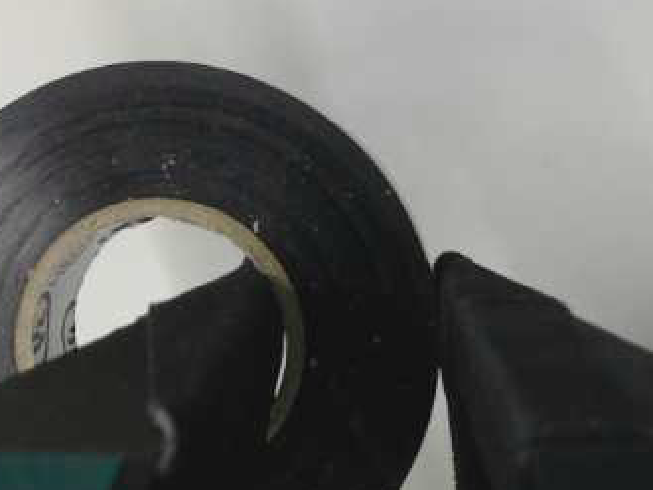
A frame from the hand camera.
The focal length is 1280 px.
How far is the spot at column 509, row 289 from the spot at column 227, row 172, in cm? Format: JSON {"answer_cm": 3.5}
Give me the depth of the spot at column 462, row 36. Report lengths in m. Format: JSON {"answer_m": 0.235}
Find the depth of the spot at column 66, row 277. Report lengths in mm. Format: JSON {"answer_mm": 152}
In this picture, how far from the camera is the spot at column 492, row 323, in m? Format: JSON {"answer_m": 0.121}
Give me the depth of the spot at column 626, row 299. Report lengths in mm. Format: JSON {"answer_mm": 230}
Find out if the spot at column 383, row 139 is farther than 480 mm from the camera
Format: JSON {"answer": false}
